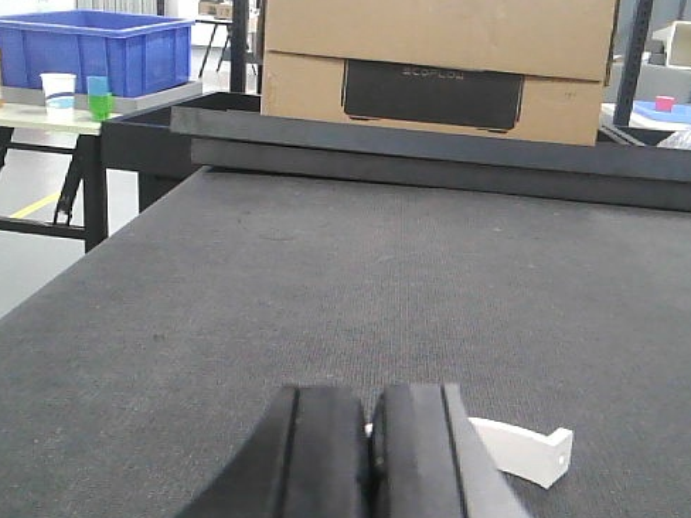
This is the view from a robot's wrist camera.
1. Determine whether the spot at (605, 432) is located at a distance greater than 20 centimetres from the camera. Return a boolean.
True
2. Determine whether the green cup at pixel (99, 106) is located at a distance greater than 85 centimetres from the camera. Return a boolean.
True
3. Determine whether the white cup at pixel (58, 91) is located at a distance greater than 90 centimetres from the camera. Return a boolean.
True
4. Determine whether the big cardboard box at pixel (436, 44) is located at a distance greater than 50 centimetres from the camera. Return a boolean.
True
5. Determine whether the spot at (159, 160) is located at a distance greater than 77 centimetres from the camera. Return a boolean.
True
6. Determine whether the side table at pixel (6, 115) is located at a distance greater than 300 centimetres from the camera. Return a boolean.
False
